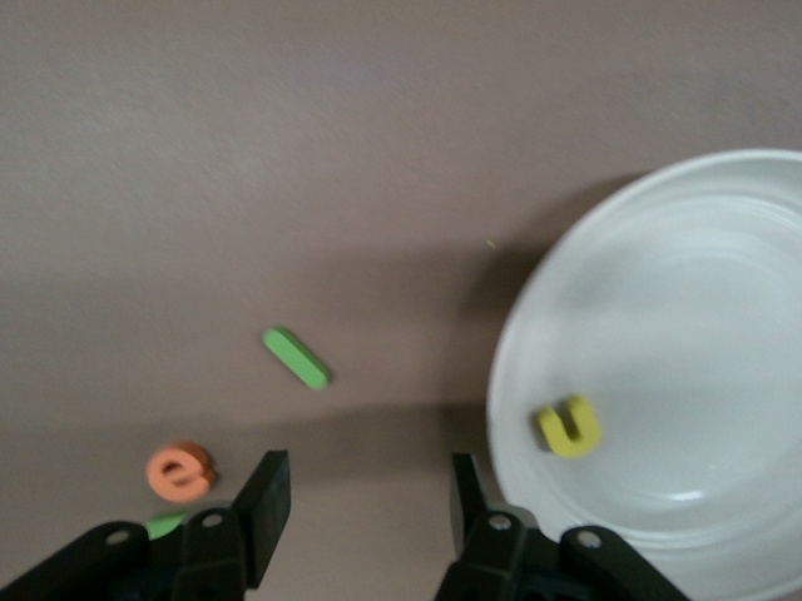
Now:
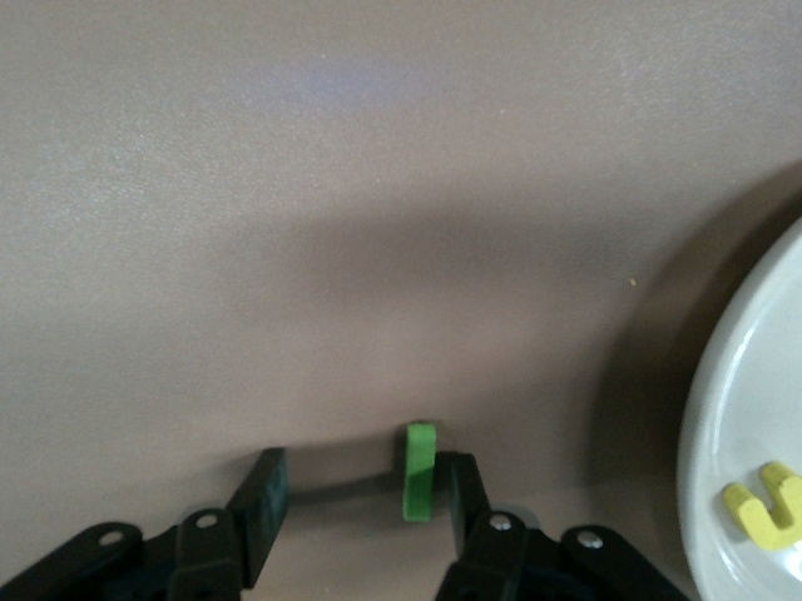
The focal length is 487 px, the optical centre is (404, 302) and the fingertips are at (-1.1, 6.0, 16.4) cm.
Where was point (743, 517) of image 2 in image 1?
[546, 430]
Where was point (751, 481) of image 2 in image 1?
[559, 406]
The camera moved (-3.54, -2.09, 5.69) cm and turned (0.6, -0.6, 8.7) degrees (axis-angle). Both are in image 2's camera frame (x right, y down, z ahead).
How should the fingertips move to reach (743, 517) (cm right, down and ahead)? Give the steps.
In image 1: (546, 430)
Lens distortion: small
Without the rotation = (546, 430) rotated by (-0.6, 0.6, -8.7) degrees = (570, 412)
Shift in x = 570 - 743 = -173 px
Pixels from centre = 570 - 404 = 166 px
Depth = (focal length · move right - pixels from centre · move ahead) / shift = (487 · (-3.54) - 166 · 5.69) / (-173) = (-1723.98 - 944.54) / (-173) = -2668.52 / (-173) = 15.4 cm
Right of the camera ≈ 10.9 cm
Down from the camera ≈ 6.9 cm
From the fingertips = (right, down, depth) - fingertips = (10.9, 6.9, 15.4) - (-1.1, 6.0, 16.4) = (12.0, 0.9, -1.0) cm
Between the fingers? no
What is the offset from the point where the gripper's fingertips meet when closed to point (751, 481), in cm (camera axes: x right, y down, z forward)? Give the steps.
In image 1: (559, 406)
Lens distortion: small
Without the rotation = (559, 406) rotated by (-0.6, 0.6, -8.7) degrees = (579, 387)
Shift in x = 579 - 751 = -172 px
Pixels from centre = 579 - 404 = 175 px
Depth = (focal length · move right - pixels from centre · move ahead) / shift = (487 · (-3.54) - 175 · 5.69) / (-172) = (-1723.98 - 995.75) / (-172) = -2719.73 / (-172) = 15.8 cm
Right of the camera ≈ 11.4 cm
Down from the camera ≈ 5.9 cm
From the fingertips = (right, down, depth) - fingertips = (11.4, 5.9, 15.8) - (-1.1, 6.0, 16.4) = (12.5, -0.1, -0.6) cm
Between the fingers? no
